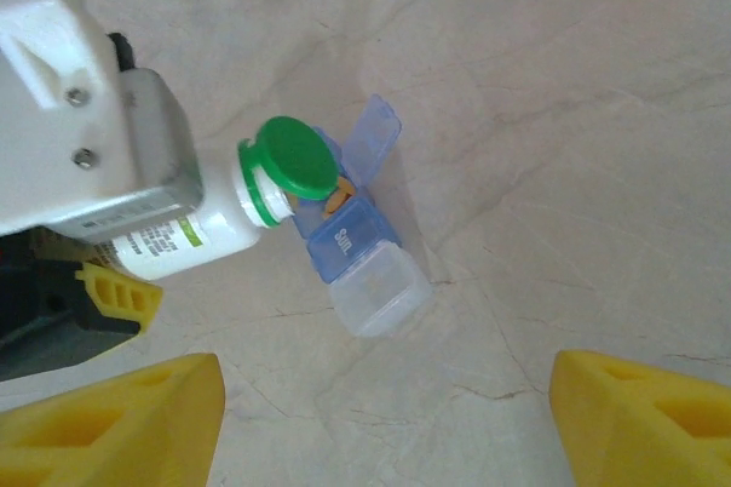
To line the bottle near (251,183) up with the gripper, the robot's other arm would have to move it in this image to the right.
The side of the image the bottle must move toward to reach the pill organizer near (375,280) is the right.
Looking at the gripper, you'd find the green cap near (294,156) off to the left in this shot.
The way the pill organizer near (375,280) must go, vertically in the frame, to land at the bottle is up.
The answer for where the pill organizer near (375,280) is vertically in the image relative to the green cap near (294,156) is down.
